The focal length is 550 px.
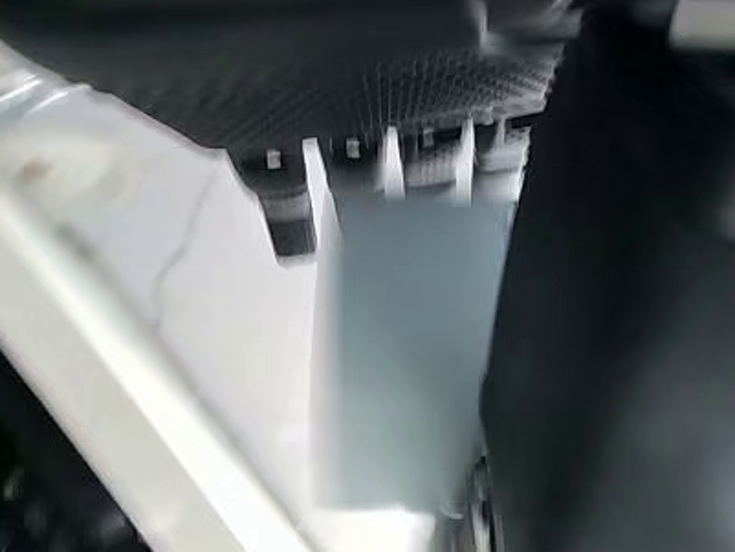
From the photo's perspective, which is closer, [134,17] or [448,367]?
[134,17]

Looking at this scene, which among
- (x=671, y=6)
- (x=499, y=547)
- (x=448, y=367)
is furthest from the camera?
(x=448, y=367)

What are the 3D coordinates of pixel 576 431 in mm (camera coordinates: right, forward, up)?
(28, 73, -21)

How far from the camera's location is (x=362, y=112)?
83 mm

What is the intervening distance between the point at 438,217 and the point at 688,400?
91 millimetres

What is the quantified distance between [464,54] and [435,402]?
0.112 meters

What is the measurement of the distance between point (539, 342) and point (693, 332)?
0.020m

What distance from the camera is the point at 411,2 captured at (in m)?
0.058

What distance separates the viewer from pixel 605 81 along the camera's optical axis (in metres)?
0.057

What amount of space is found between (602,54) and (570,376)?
0.039 m

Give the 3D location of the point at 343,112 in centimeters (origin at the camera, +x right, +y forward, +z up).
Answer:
(-0.3, 8.2, 2.4)

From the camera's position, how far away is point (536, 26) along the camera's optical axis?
0.207 ft

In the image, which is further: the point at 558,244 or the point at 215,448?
the point at 215,448

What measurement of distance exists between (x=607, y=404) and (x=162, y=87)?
0.222ft

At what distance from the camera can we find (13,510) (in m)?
0.349

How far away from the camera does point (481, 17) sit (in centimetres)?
6.1

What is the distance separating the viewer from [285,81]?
0.234 feet

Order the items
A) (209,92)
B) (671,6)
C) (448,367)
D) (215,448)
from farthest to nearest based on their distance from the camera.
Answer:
1. (215,448)
2. (448,367)
3. (209,92)
4. (671,6)

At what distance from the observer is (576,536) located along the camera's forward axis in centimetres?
7.9

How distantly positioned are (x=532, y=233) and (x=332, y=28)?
0.036 meters

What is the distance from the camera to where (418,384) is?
0.526 ft

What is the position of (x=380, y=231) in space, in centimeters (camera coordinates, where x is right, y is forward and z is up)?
(0.4, 15.6, 1.2)

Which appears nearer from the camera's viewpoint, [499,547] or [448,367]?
[499,547]
